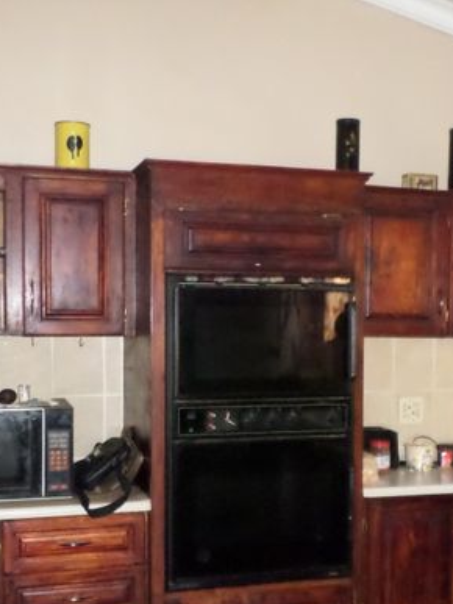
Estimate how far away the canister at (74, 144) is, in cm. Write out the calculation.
Opposite edges: (72, 120), (72, 168)
True size ≈ 18.1 cm
Size in pixels = 168 - 120 = 48 px
Focal length ≈ 900 px
Depth = focal length · true size / size in pixels = 900 · 18.1 / 48 = 339.4 cm
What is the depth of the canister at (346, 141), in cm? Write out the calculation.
Opposite edges: (347, 117), (347, 171)
True size ≈ 22.3 cm
Size in pixels = 171 - 117 = 54 px
Depth = focal length · true size / size in pixels = 900 · 22.3 / 54 = 371.7 cm
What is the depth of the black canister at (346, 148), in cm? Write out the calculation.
Opposite edges: (348, 117), (348, 171)
True size ≈ 22.3 cm
Size in pixels = 171 - 117 = 54 px
Depth = focal length · true size / size in pixels = 900 · 22.3 / 54 = 371.7 cm
